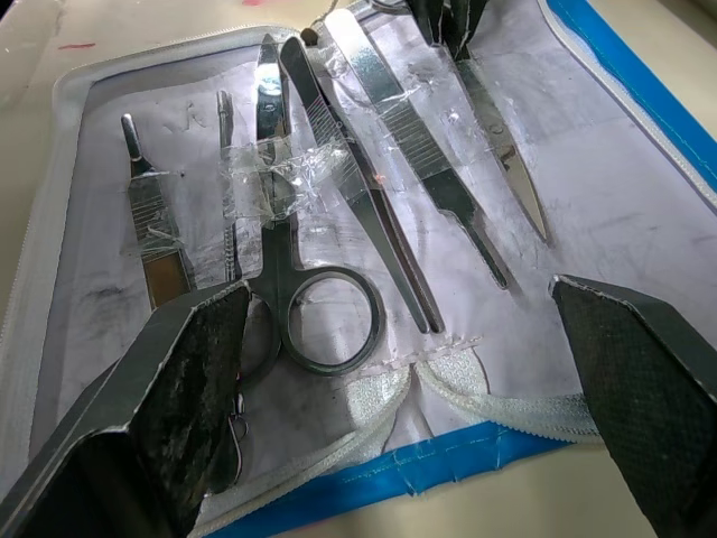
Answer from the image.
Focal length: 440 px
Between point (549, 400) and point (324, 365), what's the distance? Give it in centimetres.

4.6

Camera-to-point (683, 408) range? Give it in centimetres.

6.0

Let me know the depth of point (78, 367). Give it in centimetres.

9.9

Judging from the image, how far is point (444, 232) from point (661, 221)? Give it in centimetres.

5.2

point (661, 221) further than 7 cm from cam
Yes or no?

Yes

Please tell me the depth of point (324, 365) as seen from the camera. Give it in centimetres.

9.3

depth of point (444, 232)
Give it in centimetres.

10.8

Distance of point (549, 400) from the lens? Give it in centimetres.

8.5

